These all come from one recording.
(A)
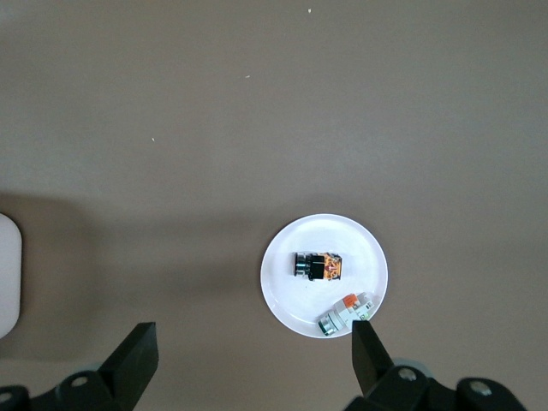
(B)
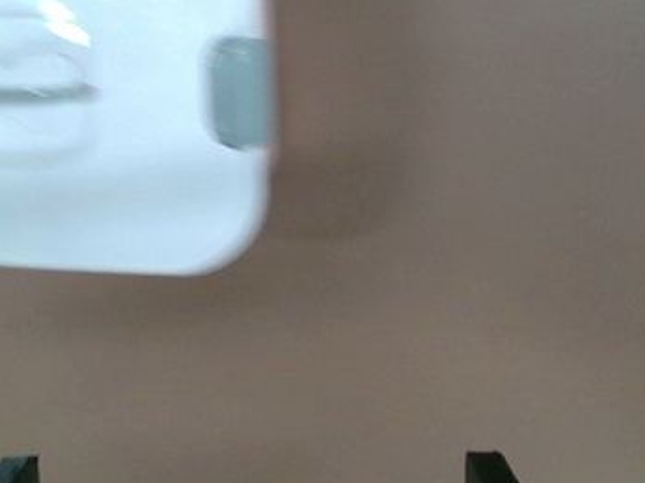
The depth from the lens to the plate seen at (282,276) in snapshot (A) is 49.6 cm.
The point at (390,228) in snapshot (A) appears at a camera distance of 49.2 cm.
